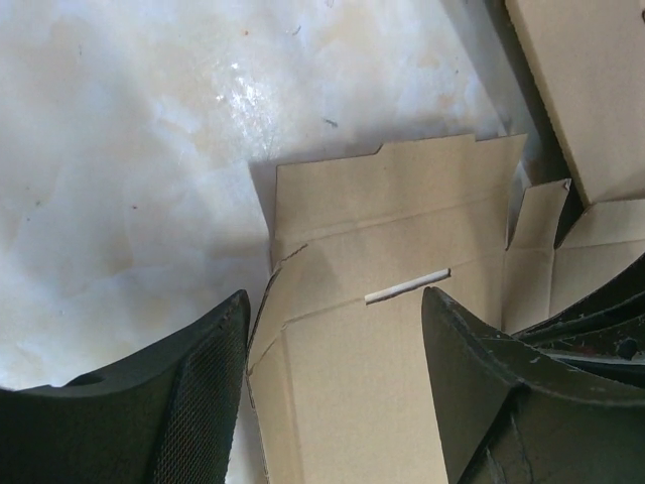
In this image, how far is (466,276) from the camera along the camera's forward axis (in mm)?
214

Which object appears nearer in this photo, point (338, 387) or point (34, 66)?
point (34, 66)

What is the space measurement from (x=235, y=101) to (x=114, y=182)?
1.79 inches

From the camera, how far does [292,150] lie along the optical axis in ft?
0.52

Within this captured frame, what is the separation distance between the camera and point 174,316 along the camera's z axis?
0.489 feet

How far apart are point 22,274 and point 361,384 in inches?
5.42

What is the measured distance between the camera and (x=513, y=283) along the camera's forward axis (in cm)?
23.0

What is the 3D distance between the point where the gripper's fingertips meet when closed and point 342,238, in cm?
3.4

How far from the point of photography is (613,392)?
6.5 centimetres

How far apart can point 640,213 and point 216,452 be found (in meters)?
0.22

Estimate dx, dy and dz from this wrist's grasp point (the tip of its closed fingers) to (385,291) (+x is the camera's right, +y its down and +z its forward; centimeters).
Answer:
(2.2, 0.3, 4.4)

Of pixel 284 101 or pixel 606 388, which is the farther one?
pixel 284 101

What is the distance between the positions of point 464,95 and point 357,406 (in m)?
0.15

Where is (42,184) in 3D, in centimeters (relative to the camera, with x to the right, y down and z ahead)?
(-7.7, -1.6, 12.3)

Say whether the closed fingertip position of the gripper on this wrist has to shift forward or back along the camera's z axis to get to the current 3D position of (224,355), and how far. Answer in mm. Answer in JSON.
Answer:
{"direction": "back", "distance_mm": 43}

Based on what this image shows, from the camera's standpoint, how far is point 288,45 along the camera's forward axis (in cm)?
14.8

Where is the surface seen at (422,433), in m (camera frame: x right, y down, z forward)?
(0.052, 0.100, 0.225)

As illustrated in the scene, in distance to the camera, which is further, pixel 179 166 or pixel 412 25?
pixel 412 25

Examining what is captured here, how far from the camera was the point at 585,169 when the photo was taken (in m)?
0.20

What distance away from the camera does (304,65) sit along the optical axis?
0.15 m

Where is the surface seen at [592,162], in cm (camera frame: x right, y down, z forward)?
(13.0, -3.8, 20.4)

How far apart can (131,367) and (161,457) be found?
18 millimetres

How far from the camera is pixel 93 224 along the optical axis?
131 millimetres

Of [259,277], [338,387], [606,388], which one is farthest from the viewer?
[338,387]

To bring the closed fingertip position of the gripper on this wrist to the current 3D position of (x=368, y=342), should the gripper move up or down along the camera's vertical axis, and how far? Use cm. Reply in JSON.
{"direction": "down", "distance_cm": 2.6}

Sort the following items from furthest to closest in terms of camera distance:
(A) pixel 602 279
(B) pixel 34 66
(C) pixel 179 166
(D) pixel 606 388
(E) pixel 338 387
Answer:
(A) pixel 602 279, (E) pixel 338 387, (C) pixel 179 166, (B) pixel 34 66, (D) pixel 606 388

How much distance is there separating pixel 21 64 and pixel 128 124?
1.11 inches
